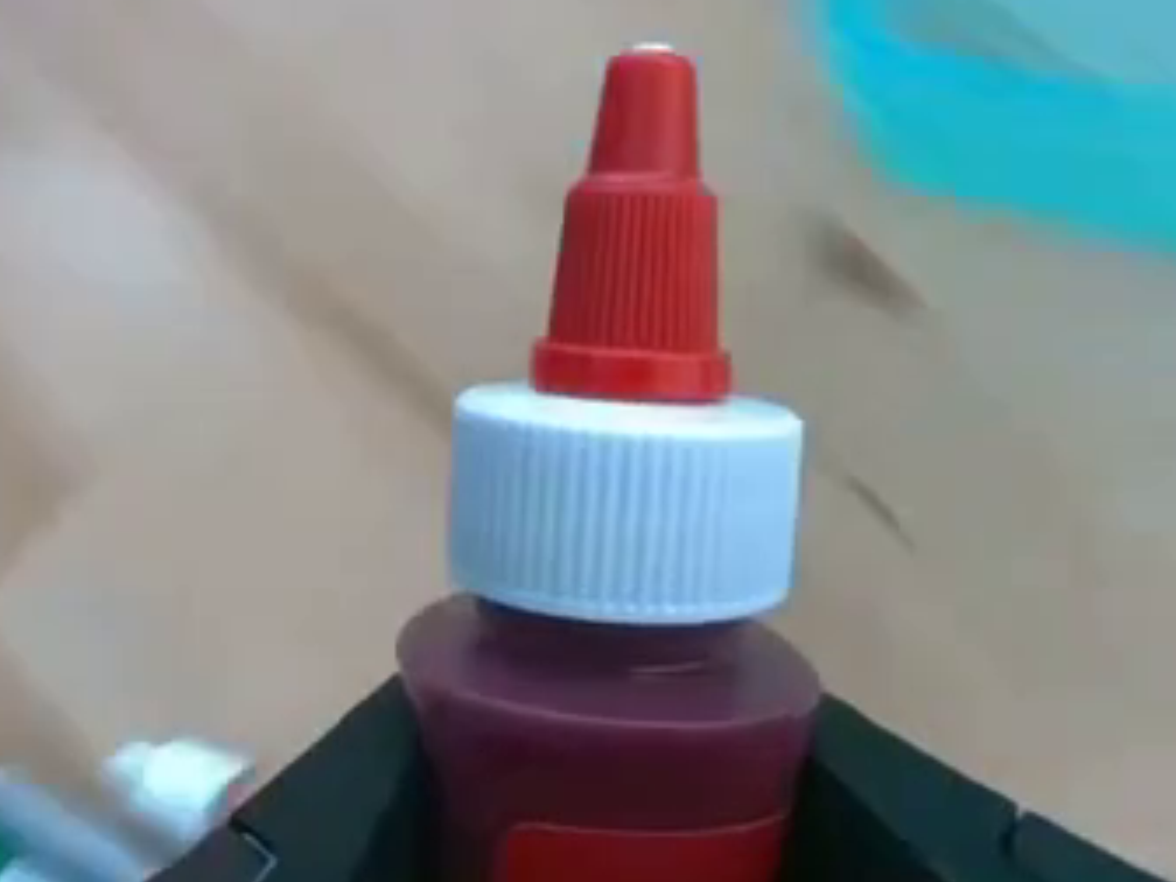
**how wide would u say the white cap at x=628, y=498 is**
16 mm

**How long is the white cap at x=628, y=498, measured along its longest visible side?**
26 mm

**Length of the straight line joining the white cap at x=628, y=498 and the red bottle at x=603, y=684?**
14 mm

